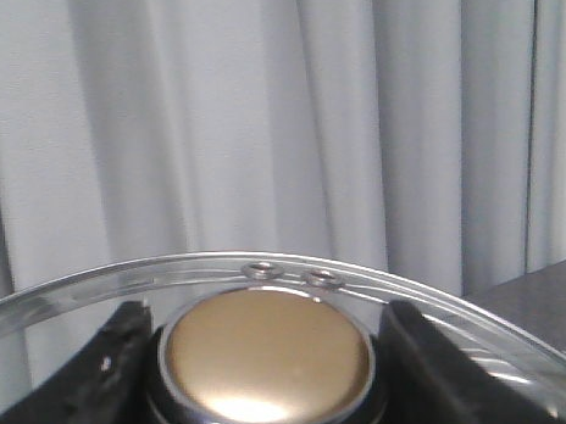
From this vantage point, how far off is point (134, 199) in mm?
564 millimetres

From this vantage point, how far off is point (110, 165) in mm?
537 millimetres

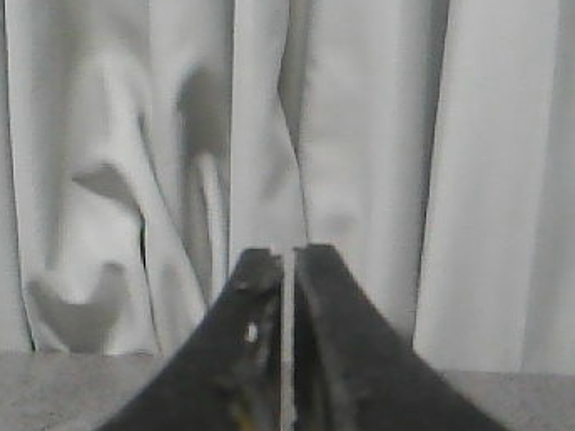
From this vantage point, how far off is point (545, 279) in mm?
681 millimetres

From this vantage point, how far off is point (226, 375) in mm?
80 millimetres

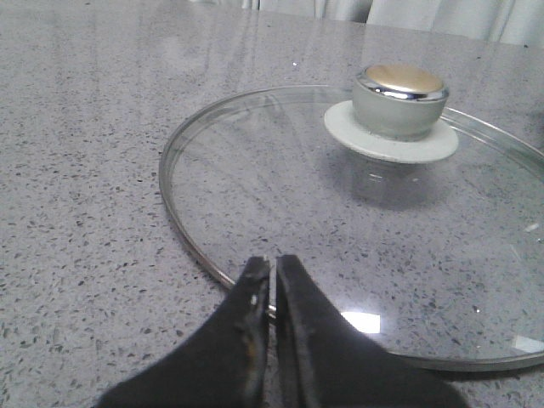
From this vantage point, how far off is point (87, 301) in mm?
161 millimetres

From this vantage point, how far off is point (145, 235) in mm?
195 millimetres

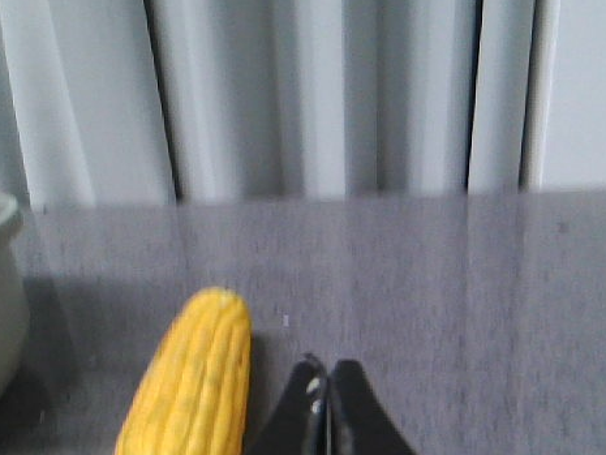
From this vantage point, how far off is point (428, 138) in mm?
661 millimetres

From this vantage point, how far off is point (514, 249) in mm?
512 millimetres

